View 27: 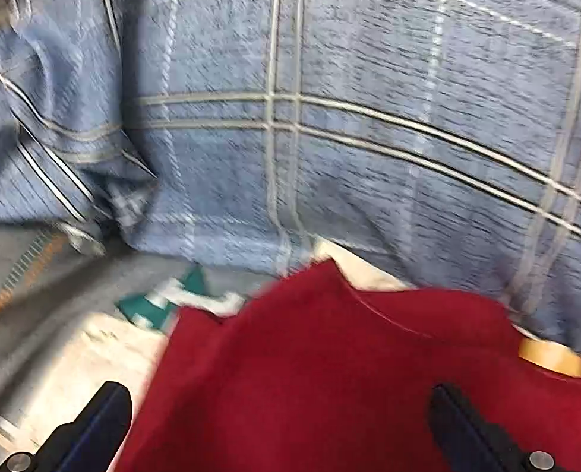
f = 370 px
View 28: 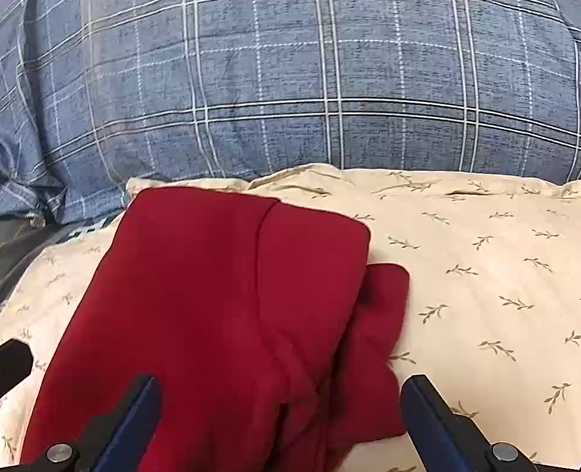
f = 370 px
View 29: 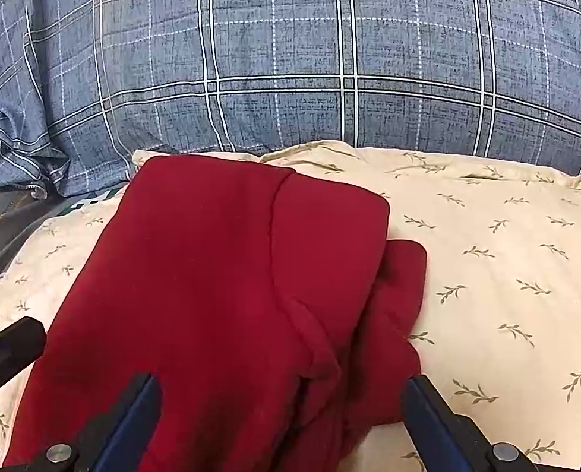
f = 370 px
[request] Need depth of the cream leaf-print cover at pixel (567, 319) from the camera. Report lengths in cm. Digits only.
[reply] 19
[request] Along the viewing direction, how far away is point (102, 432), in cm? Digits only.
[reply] 7
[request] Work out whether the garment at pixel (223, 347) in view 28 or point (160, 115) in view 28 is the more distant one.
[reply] point (160, 115) in view 28
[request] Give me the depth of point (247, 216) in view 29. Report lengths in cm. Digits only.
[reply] 22
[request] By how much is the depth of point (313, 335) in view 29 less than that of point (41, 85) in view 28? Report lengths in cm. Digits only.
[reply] 27
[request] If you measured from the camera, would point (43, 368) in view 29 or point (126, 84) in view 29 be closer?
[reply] point (43, 368) in view 29
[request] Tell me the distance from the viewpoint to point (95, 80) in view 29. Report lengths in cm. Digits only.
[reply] 40
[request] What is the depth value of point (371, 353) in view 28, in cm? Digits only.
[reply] 19
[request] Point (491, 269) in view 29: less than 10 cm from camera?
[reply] No
